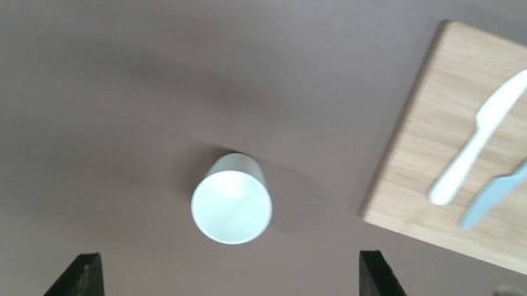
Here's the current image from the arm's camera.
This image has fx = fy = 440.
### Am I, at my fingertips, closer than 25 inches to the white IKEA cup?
Yes

